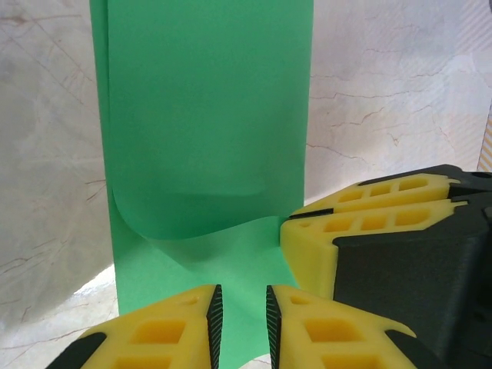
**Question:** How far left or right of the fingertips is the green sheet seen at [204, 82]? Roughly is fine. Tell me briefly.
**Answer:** About 14 mm left, I think.

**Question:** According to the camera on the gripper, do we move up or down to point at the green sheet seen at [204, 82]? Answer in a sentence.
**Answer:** It has to go up to point at the green sheet seen at [204, 82].

